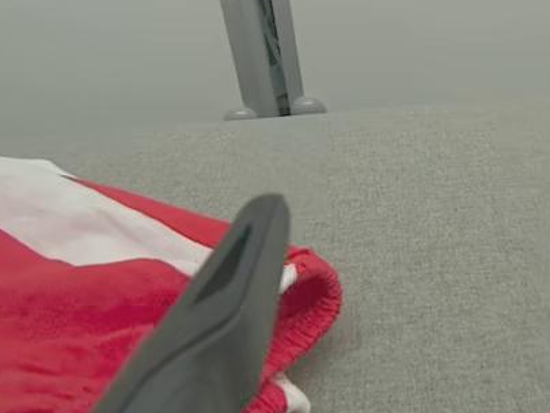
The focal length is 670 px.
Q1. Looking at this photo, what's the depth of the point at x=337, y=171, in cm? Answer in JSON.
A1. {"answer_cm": 35.8}

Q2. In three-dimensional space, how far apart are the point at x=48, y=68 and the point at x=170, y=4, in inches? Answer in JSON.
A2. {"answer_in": 6.0}

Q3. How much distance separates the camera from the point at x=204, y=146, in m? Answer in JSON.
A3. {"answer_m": 0.414}

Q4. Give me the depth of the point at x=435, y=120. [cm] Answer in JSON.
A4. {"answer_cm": 40.0}

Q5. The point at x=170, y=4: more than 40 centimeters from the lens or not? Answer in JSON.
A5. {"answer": true}

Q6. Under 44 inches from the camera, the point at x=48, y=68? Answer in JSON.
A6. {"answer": true}

